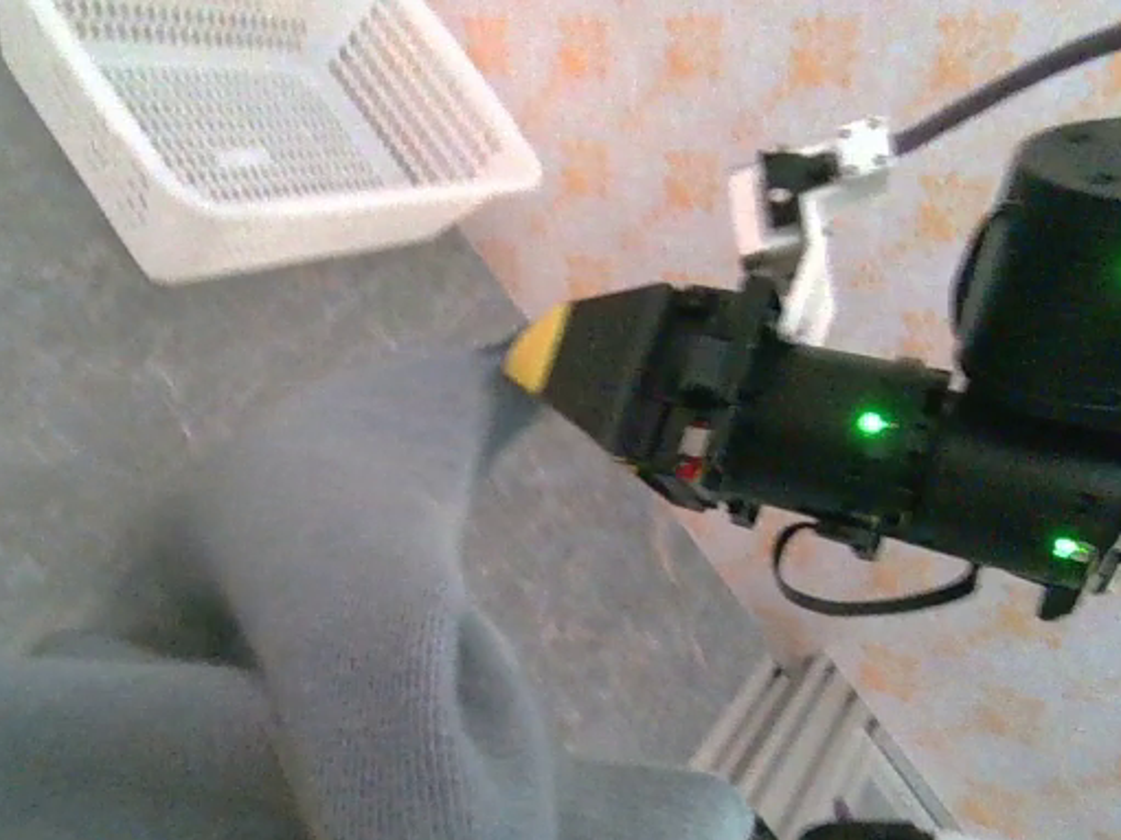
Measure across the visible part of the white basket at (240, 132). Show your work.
Physical span ≈ 33.7 cm
Opposite edges: (58, 141), (525, 141)
Span in the image = 525 - 58 = 467 px
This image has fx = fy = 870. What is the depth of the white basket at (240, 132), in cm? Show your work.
Depth = focal length · physical span / span in the image = 870 · 33.7 / 467 = 62.8 cm
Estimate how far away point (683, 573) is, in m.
0.704
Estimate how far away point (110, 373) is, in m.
0.487
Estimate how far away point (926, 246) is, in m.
0.601
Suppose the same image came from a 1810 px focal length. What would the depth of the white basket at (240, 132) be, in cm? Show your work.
Depth = focal length · physical span / span in the image = 1810 · 33.7 / 467 = 130.6 cm
